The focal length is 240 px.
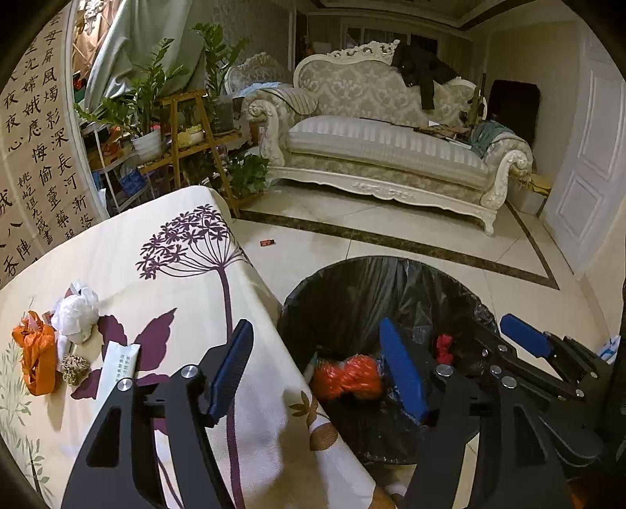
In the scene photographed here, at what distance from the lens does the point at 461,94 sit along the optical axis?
1299 millimetres

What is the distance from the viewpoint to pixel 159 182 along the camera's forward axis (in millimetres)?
1171

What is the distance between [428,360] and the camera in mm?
82

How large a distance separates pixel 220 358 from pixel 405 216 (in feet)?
4.96

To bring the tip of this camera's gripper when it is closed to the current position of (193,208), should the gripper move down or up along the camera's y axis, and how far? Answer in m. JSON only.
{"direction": "up", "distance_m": 0.105}

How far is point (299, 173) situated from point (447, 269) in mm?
1057

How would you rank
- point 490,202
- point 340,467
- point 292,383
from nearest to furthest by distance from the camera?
point 340,467 < point 292,383 < point 490,202

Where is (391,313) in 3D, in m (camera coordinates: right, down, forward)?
(0.107, 0.071, 0.324)

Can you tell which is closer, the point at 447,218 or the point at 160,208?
the point at 160,208

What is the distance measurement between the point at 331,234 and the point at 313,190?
1.610ft

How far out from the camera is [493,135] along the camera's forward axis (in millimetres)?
1062

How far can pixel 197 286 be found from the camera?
185 millimetres

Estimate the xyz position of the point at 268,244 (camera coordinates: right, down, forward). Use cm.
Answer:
(-23.8, -9.5, 120.1)

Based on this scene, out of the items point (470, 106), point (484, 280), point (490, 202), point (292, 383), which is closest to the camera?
point (292, 383)

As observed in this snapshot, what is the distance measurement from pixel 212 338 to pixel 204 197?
21.7 centimetres

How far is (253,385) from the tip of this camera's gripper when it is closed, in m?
0.06

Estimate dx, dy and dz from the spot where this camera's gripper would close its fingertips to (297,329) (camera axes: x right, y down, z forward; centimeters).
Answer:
(-2.2, 4.5, 15.1)

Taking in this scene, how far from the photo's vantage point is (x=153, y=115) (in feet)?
2.74

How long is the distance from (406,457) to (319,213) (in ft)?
4.41

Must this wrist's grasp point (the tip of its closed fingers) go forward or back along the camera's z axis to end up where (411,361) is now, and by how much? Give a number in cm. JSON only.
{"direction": "back", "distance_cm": 4.8}

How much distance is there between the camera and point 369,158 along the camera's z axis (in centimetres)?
126.7

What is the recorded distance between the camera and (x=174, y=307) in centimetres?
16.8

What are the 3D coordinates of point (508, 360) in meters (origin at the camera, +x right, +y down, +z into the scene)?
(0.103, 0.052, 0.089)

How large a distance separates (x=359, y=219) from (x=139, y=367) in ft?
4.44

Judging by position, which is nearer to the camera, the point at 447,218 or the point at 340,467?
the point at 340,467

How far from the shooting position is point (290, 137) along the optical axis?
51.60 inches
